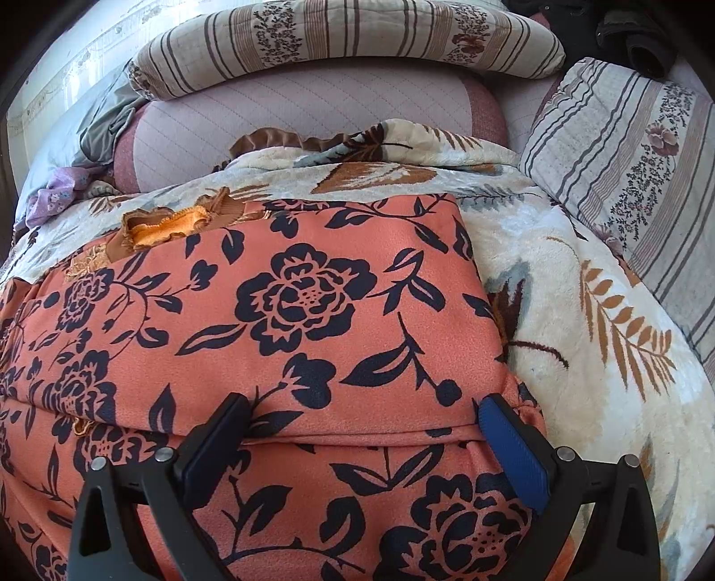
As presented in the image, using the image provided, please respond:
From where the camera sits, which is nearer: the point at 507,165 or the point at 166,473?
the point at 166,473

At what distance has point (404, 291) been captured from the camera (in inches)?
5.46

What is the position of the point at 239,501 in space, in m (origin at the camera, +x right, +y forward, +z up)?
(-0.045, 0.076, -0.068)

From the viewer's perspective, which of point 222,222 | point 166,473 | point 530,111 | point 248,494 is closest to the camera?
point 166,473

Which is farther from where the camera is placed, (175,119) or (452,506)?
(175,119)

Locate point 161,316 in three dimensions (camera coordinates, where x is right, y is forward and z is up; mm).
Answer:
(-113, 124, -1)

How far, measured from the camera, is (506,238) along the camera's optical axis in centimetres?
20.4

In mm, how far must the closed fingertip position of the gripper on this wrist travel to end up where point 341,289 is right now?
52

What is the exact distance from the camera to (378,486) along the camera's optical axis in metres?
0.09

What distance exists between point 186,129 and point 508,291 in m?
0.52

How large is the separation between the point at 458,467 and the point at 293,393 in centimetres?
7.3

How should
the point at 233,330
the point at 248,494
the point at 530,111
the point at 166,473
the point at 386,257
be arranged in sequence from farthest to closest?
the point at 530,111, the point at 386,257, the point at 233,330, the point at 248,494, the point at 166,473

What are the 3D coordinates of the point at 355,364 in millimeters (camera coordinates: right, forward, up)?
(-3, 113, -21)

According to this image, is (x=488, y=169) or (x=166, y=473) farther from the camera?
(x=488, y=169)

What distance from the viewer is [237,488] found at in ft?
0.26

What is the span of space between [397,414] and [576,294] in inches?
6.13

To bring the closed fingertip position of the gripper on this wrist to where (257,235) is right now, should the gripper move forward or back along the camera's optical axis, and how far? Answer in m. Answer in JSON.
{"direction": "forward", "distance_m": 0.042}

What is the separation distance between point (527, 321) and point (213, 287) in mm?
181

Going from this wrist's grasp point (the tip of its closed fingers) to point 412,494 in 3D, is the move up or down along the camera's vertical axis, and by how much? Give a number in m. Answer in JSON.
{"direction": "down", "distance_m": 0.029}

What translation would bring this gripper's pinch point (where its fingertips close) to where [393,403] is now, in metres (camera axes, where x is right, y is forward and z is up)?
(0.011, -0.024, 0.001)

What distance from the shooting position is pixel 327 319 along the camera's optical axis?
0.13 meters

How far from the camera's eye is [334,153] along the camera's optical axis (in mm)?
321

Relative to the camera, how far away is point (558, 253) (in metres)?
0.17

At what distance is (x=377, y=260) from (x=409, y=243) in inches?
0.98

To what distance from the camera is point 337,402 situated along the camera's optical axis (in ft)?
0.34

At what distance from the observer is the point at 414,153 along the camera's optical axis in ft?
1.10

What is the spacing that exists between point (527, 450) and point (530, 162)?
0.44 metres
